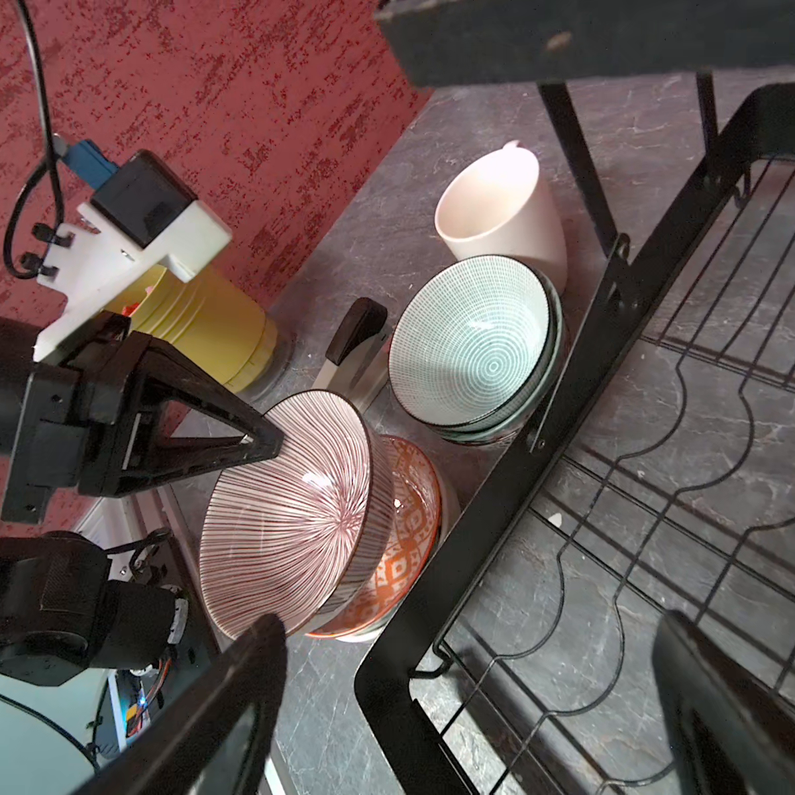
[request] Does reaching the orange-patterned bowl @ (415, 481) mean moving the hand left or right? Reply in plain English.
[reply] Horizontally, the orange-patterned bowl @ (415, 481) is offset from the gripper to the left.
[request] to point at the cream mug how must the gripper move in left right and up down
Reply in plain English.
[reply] Aligning the claw with the cream mug in the gripper's own frame takes 42 mm right and 46 mm up.
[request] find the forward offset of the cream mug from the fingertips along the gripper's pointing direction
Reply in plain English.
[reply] Along the tool axis, the cream mug sits beyond the tool tip by 244 mm.
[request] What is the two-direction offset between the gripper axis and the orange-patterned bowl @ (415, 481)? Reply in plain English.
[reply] To center the orange-patterned bowl @ (415, 481) on the tool axis, the gripper moves 25 mm left and 78 mm down.
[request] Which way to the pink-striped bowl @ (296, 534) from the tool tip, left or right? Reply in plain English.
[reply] Relative to my fingers, the pink-striped bowl @ (296, 534) is on my left.
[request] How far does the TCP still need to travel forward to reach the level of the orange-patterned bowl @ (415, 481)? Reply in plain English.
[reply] To be level with the orange-patterned bowl @ (415, 481), the gripper must still advance 150 mm.
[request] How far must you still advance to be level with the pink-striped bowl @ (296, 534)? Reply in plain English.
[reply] Moving straight along its axis, the tool tip reaches the level of the pink-striped bowl @ (296, 534) after 133 mm.
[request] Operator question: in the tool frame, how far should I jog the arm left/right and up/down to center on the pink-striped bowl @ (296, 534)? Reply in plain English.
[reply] To line the gripper up with the pink-striped bowl @ (296, 534) in its own frame, it should move 94 mm left and 99 mm down.
